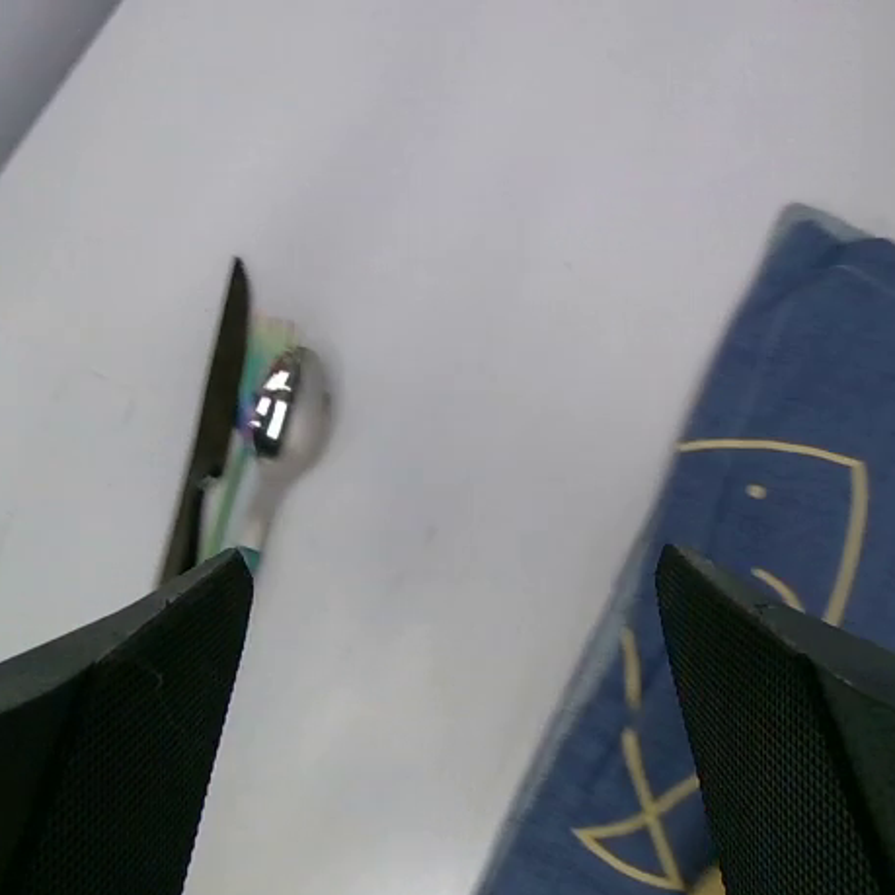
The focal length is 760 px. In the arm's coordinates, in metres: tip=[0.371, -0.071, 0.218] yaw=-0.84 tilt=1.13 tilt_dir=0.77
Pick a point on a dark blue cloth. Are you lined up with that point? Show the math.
Dark blue cloth: at (876, 459)
Spot straight below the gripper: (490, 624)
Gap right in the image ≈ 0.179 m
Gap up in the image ≈ 0.072 m
Image right, in the arm's axes = (cos(yaw), sin(yaw)) = (cos(-0.84), sin(-0.84)) = (0.667, -0.745)
Image up, in the arm's axes = (-sin(yaw), cos(yaw)) = (0.745, 0.667)
Move = gap right · image right + gap up · image up = 0.179 · (0.667, -0.745) + 0.072 · (0.745, 0.667) = (0.173, -0.085) m
Target = tip + move = (0.371, -0.071) + (0.173, -0.085) = (0.544, -0.156) m
Distance to move = √(0.173² + (-0.085)²) = 0.193 m
Lined up (within 0.02 m)? 0.193 ≥ 0.02, so no
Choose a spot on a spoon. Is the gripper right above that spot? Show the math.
Spoon: at (291, 418)
Spot straight below the gripper: (490, 624)
Gap right in the image ≈ -0.092 m
Gap up in the image ≈ 0.094 m
Image right, in the arm's axes = (cos(yaw), sin(yaw)) = (cos(-0.84), sin(-0.84)) = (0.667, -0.745)
Image up, in the arm's axes = (-sin(yaw), cos(yaw)) = (0.745, 0.667)
Move = gap right · image right + gap up · image up = -0.092 · (0.667, -0.745) + 0.094 · (0.745, 0.667) = (0.009, 0.131) m
Target = tip + move = (0.371, -0.071) + (0.009, 0.131) = (0.380, 0.060) m
Distance to move = √(0.009² + 0.131²) = 0.131 m
Lined up (within 0.02 m)? 0.131 ≥ 0.02, so no
